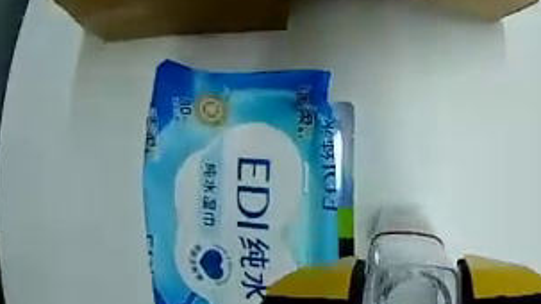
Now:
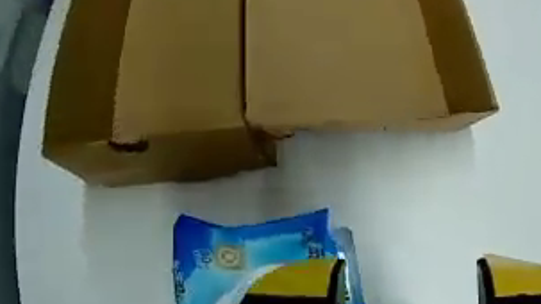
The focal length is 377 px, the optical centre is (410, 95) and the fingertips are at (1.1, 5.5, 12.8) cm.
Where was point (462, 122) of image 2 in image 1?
[495, 11]
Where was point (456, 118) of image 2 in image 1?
out of view
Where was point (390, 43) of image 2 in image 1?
out of view
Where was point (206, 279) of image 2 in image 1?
[180, 133]
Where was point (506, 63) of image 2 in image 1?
out of view
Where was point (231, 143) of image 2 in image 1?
out of view
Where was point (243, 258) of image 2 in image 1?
[226, 113]
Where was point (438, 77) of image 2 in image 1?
out of view
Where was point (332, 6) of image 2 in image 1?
out of view
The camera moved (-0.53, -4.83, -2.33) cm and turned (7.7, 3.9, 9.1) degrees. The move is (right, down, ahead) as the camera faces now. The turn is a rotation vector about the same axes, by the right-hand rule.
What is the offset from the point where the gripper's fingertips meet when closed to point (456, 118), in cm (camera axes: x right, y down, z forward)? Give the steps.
Same point in image 1: out of view, so can't triangulate
Depth by eye ~ 23.6 cm
Right of the camera = (x - centre x) * depth / focal length = (456 - 410) * 23.6 / 377 = 2.9 cm
Down from the camera = (y - centre y) * depth / focal length = (118 - 95) * 23.6 / 377 = 1.4 cm
From the fingertips = (right, down, depth) - fingertips = (2.9, 1.4, 23.6) - (1.1, 5.5, 12.8) = (1.8, -4.1, 10.8) cm
If I closed now, would that point be between the fingertips? no
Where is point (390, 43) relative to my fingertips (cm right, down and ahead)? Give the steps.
Same point in image 1: out of view, so can't triangulate
Depth by eye ~ 27.3 cm
Right of the camera = (x - centre x) * depth / focal length = (390 - 410) * 27.3 / 377 = -1.4 cm
Down from the camera = (y - centre y) * depth / focal length = (43 - 95) * 27.3 / 377 = -3.8 cm
From the fingertips = (right, down, depth) - fingertips = (-1.4, -3.8, 27.3) - (1.1, 5.5, 12.8) = (-2.5, -9.3, 14.5) cm
If I closed now, would that point be between the fingertips? no
